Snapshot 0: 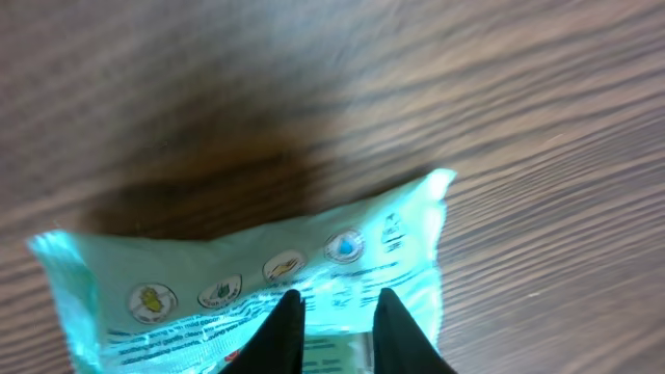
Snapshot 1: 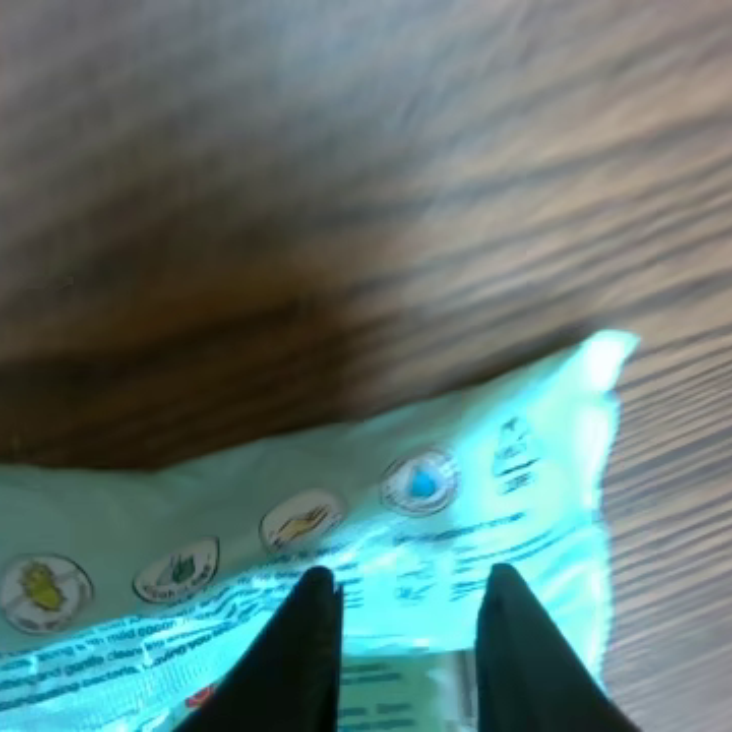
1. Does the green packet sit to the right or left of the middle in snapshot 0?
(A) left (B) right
A
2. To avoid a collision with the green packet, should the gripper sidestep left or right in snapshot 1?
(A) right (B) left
A
